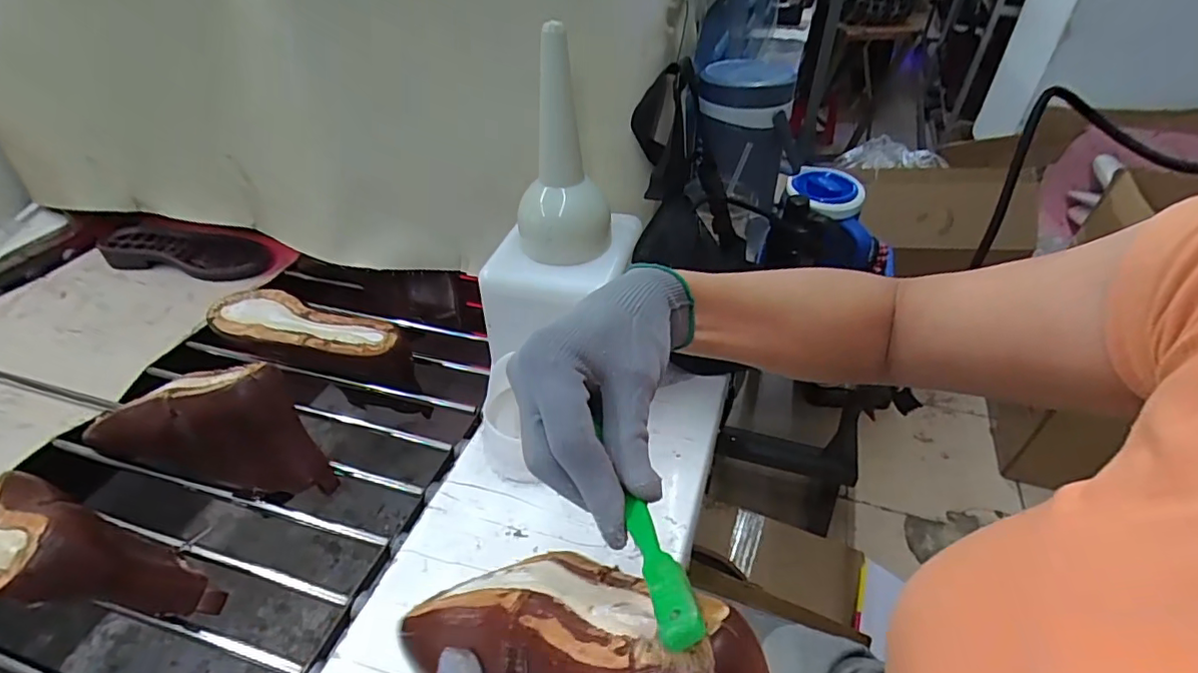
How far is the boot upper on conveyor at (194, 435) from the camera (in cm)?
56.5
